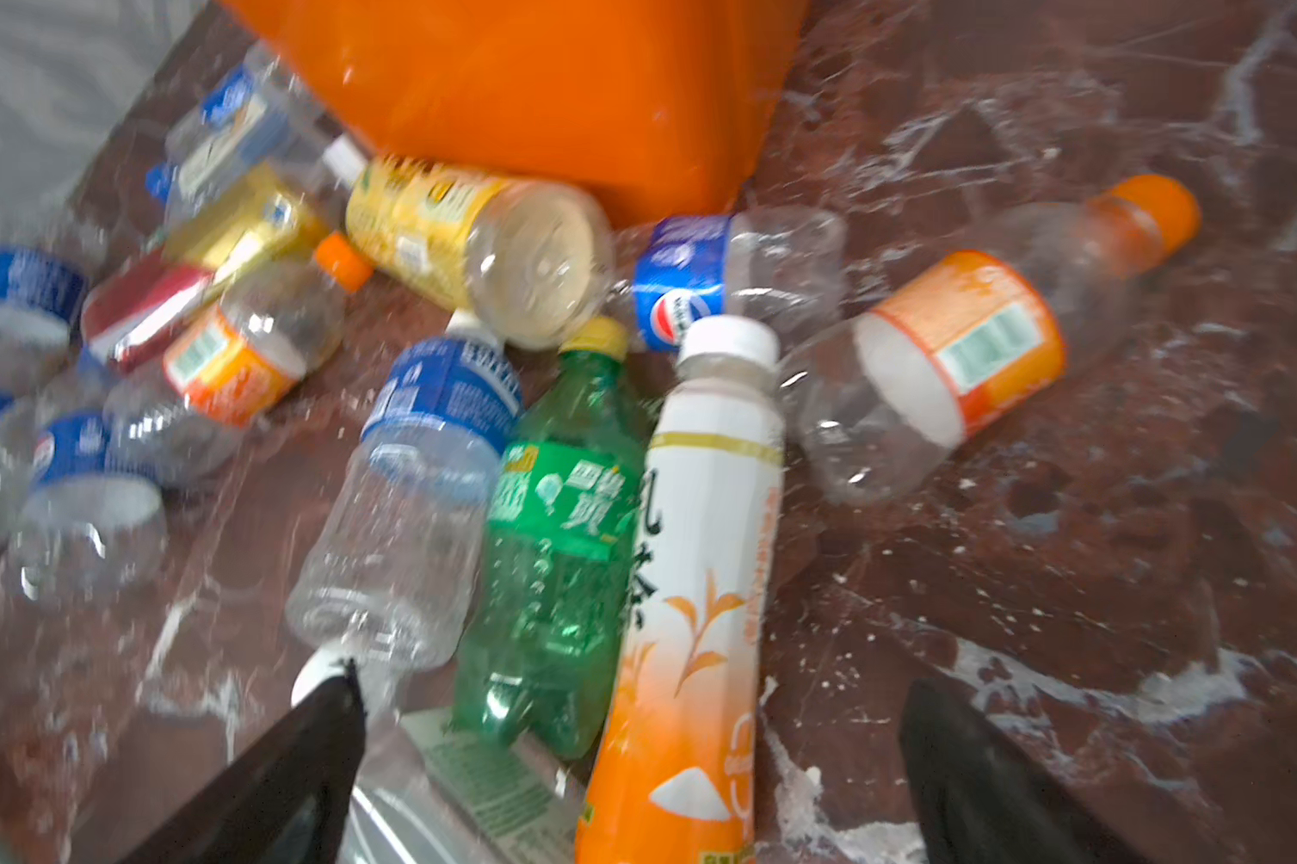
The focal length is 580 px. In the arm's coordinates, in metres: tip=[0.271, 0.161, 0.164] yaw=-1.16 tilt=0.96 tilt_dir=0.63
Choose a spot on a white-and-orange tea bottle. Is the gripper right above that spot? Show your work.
White-and-orange tea bottle: at (700, 567)
Spot straight below the gripper: (718, 691)
Gap right in the image ≈ -0.003 m
Gap up in the image ≈ 0.035 m
Image right, in the arm's axes = (cos(yaw), sin(yaw)) = (cos(-1.16), sin(-1.16)) = (0.399, -0.917)
Image up, in the arm's axes = (-sin(yaw), cos(yaw)) = (0.917, 0.399)
Move = gap right × image right + gap up × image up = -0.003 × (0.399, -0.917) + 0.035 × (0.917, 0.399) = (0.031, 0.017) m
Goal = tip + move = (0.271, 0.161) + (0.031, 0.017) = (0.302, 0.178) m
Length of the move = √(0.031² + 0.017²) = 0.035 m
Lined up (within 0.02 m)? 0.035 ≥ 0.02, so no
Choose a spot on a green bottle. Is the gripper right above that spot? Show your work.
Green bottle: at (558, 550)
Spot straight below the gripper: (718, 691)
Gap right in the image ≈ -0.055 m
Gap up in the image ≈ 0.044 m
Image right, in the arm's axes = (cos(yaw), sin(yaw)) = (cos(-1.16), sin(-1.16)) = (0.399, -0.917)
Image up, in the arm's axes = (-sin(yaw), cos(yaw)) = (0.917, 0.399)
Move = gap right × image right + gap up × image up = -0.055 × (0.399, -0.917) + 0.044 × (0.917, 0.399) = (0.018, 0.068) m
Goal = tip + move = (0.271, 0.161) + (0.018, 0.068) = (0.289, 0.229) m
Length of the move = √(0.018² + 0.068²) = 0.070 m
Lined up (within 0.02 m)? 0.070 ≥ 0.02, so no
